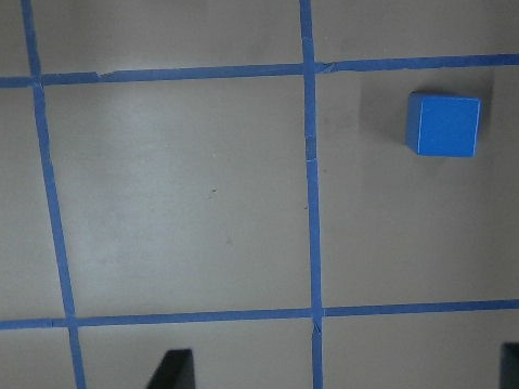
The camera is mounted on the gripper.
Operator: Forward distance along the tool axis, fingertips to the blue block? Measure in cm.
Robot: 26.2
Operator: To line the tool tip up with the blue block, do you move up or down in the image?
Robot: up
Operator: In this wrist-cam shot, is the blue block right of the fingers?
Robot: Yes.
